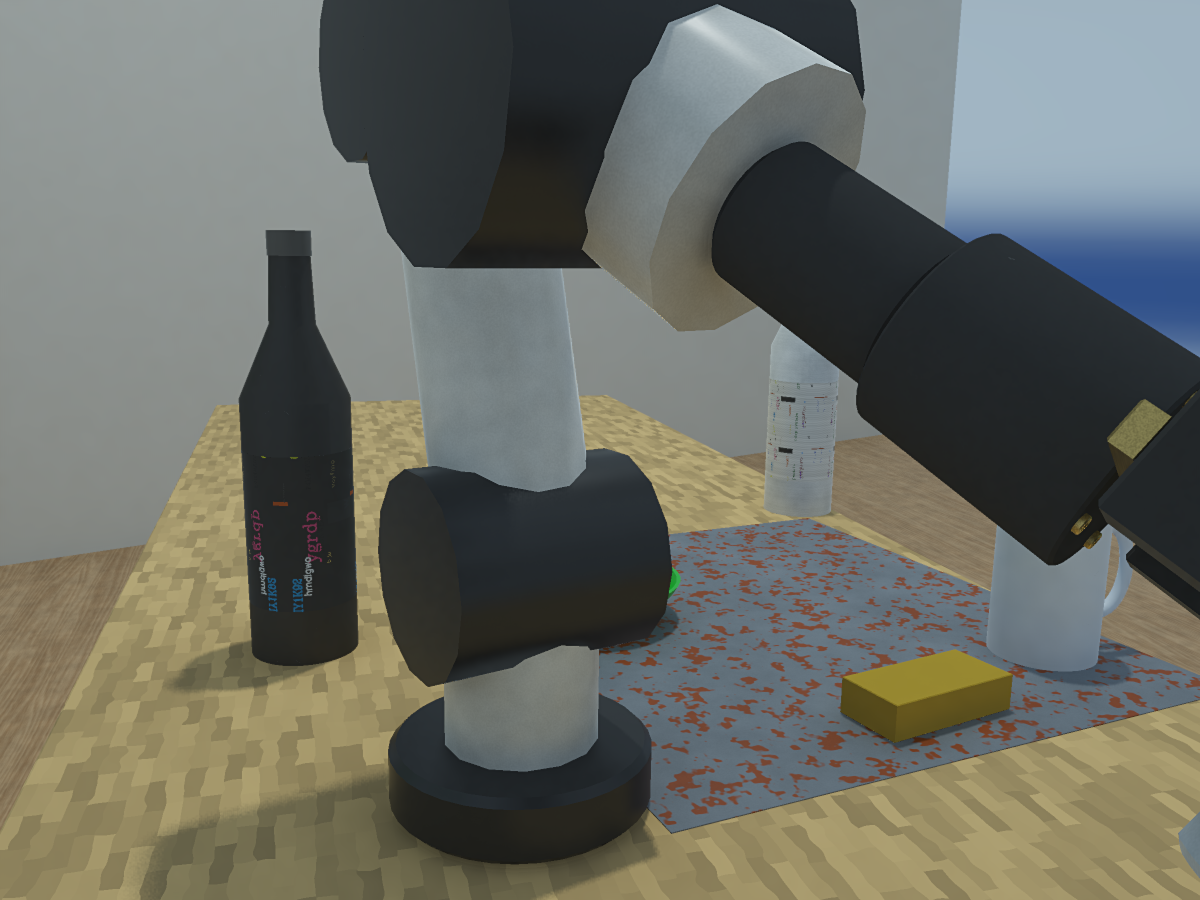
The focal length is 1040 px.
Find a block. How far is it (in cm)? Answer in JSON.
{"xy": [925, 694], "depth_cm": 64.2}
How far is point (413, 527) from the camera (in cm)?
50.9
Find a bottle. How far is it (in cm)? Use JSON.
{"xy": [800, 429], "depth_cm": 114.1}
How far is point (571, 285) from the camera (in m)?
4.386
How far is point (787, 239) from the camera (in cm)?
26.1
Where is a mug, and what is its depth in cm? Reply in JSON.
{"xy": [1053, 603], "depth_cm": 73.5}
